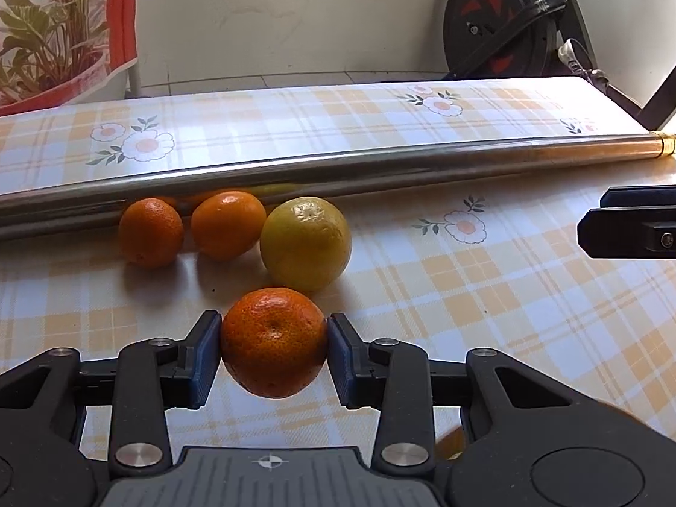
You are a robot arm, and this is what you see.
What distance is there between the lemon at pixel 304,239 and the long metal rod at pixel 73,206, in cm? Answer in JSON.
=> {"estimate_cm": 13.1}
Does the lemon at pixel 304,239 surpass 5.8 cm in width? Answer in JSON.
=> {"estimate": false}
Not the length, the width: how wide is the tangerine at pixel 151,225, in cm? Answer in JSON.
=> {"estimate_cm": 3.5}
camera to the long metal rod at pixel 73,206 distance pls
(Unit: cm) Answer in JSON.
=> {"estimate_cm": 23.9}
